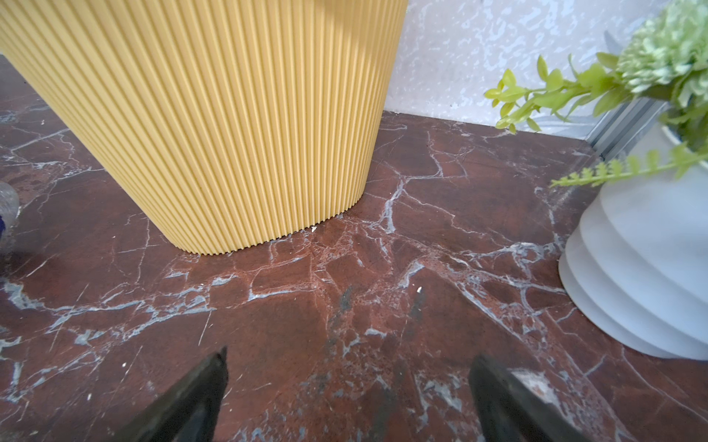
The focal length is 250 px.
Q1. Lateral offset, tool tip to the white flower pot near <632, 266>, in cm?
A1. 17.0 cm right

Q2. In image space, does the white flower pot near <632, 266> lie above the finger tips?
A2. yes

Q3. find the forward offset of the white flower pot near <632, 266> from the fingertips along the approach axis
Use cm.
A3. 5.6 cm

